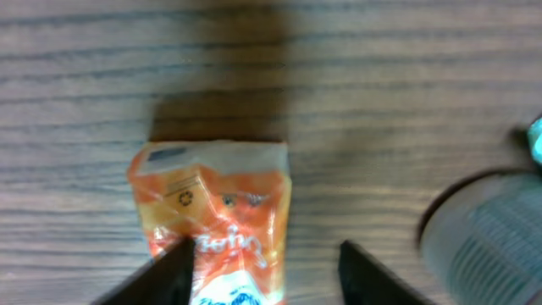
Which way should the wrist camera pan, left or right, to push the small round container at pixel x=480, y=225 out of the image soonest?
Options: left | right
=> left
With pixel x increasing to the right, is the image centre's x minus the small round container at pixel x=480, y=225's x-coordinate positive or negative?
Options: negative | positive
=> negative
